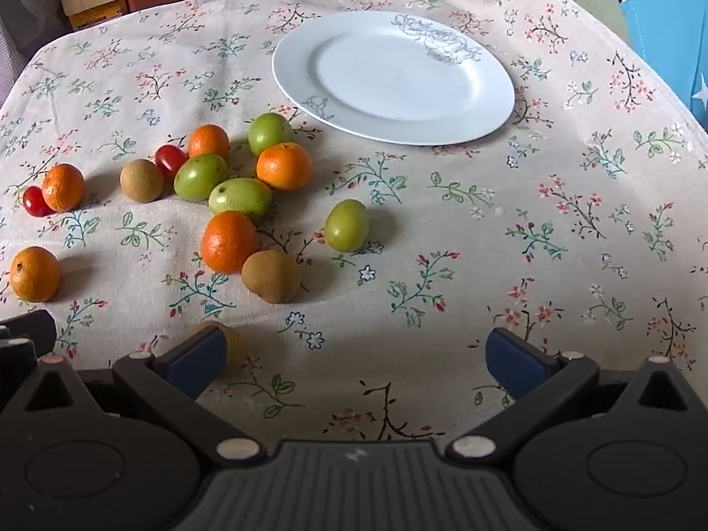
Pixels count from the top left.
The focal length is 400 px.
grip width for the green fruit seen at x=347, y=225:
0.9 in.
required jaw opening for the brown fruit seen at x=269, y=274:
1.2 in.
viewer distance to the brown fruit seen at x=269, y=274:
7.4 in.
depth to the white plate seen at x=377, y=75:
12.6 in.
